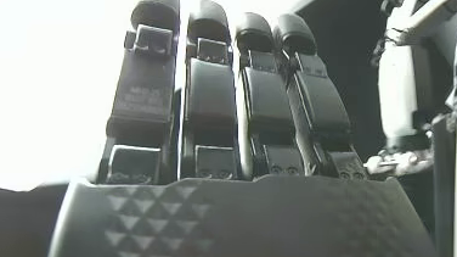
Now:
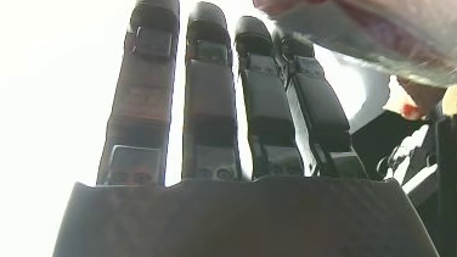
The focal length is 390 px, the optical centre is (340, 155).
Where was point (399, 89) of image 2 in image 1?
out of view
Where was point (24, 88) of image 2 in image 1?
out of view
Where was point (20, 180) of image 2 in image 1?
out of view
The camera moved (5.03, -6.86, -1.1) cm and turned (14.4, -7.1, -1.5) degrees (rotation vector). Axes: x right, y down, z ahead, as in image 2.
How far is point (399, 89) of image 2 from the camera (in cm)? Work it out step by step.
In image 1: out of view, so can't triangulate
Depth by eye ≈ 42.5 cm
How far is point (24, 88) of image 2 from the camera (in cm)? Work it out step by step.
In image 1: out of view, so can't triangulate
Depth by eye ≈ 41.7 cm
